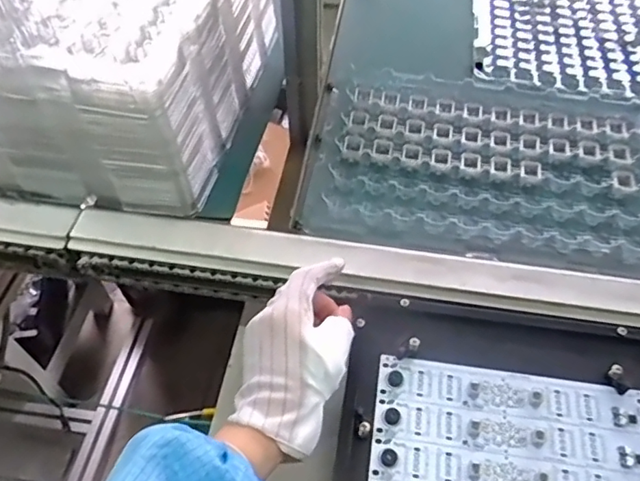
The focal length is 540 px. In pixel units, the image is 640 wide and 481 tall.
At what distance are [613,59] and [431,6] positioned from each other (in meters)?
0.232

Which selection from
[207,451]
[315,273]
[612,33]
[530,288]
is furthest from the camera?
[612,33]

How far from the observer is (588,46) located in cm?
64.4

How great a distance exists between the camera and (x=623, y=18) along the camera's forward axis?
0.680m

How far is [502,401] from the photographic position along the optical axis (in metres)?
0.412

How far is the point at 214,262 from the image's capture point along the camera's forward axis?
0.482 m

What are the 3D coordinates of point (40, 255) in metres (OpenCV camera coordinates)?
(-0.257, 0.014, 0.506)

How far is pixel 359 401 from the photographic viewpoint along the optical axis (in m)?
0.407

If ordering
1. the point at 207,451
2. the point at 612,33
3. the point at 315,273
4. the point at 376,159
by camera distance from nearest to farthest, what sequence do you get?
1. the point at 207,451
2. the point at 315,273
3. the point at 376,159
4. the point at 612,33

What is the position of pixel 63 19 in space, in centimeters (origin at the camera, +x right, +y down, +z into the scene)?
(-21.5, -18.5, 46.0)

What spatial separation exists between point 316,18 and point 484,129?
8.51 inches

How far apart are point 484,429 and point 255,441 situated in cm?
17.3

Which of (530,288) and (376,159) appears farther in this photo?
(376,159)

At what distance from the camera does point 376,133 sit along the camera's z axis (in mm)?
550

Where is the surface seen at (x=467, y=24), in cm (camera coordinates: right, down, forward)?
(18.5, -27.1, 66.6)

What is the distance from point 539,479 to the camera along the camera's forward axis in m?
0.376

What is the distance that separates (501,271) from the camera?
47.1cm

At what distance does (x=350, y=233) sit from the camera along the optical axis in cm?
50.2

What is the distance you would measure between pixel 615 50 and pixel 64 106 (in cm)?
61.1

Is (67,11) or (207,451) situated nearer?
(207,451)

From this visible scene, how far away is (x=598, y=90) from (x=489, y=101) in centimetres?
13.8

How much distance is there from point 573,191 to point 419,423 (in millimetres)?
276

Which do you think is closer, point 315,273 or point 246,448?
point 246,448
